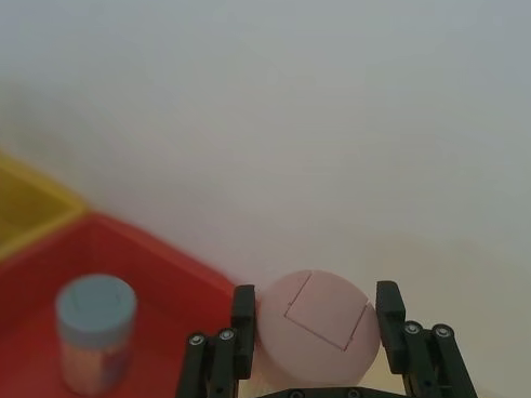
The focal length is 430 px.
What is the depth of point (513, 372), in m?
0.306
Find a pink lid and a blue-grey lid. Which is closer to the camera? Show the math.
Pink lid: at (319, 339), depth ~ 15.6 cm
Blue-grey lid: at (95, 306), depth ~ 27.7 cm
Comparison: 15.6 < 27.7
Closer: pink lid
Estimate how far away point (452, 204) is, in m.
0.270
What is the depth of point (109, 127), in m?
0.344
